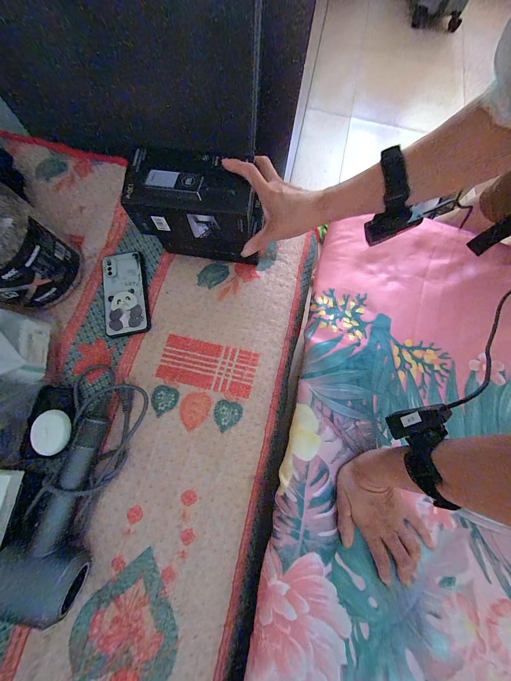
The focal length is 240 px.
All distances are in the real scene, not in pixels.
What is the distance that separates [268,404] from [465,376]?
0.345 meters

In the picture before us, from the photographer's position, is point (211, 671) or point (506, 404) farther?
point (506, 404)

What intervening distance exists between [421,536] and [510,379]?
30.2 centimetres

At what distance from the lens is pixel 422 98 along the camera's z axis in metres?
1.659

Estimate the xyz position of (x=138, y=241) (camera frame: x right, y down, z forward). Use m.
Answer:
(-0.232, -0.197, 0.484)

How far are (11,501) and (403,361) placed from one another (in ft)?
1.995

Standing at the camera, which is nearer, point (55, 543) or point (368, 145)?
point (55, 543)

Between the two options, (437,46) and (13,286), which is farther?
(437,46)

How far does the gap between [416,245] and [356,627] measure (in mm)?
615

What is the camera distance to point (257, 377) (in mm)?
422

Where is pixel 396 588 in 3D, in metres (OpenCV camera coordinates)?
(0.194, 0.342, 0.337)

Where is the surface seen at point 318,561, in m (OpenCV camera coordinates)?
(0.087, 0.305, 0.337)

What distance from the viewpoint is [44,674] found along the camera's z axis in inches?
12.28

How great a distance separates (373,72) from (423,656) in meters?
2.474

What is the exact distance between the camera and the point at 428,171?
29.3cm

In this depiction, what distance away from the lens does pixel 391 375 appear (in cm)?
41.0

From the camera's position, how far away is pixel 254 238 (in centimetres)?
37.4

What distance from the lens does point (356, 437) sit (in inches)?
15.29

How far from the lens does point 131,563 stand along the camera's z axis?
1.143 ft

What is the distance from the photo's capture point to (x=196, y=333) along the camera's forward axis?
0.443 meters

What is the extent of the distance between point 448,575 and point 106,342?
0.637 metres

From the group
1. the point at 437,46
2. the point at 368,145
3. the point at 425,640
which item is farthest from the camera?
the point at 437,46

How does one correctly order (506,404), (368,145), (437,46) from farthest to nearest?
(437,46) > (368,145) > (506,404)
